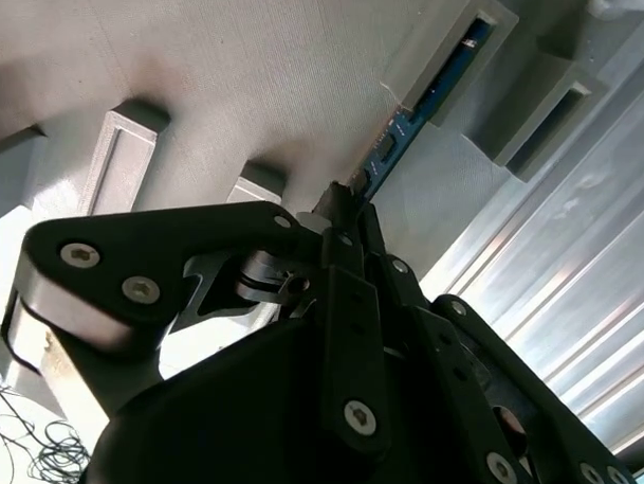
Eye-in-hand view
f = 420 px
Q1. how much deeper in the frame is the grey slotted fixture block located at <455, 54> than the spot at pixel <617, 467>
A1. 2.8 cm

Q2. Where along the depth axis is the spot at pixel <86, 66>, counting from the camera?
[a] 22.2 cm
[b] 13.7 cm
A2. [b]

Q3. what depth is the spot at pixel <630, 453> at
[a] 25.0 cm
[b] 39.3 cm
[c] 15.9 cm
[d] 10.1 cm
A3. [a]

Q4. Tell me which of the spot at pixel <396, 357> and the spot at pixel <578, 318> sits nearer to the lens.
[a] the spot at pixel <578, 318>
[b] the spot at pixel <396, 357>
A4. [b]

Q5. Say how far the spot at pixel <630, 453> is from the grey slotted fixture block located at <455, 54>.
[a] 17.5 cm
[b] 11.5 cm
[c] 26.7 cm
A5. [c]

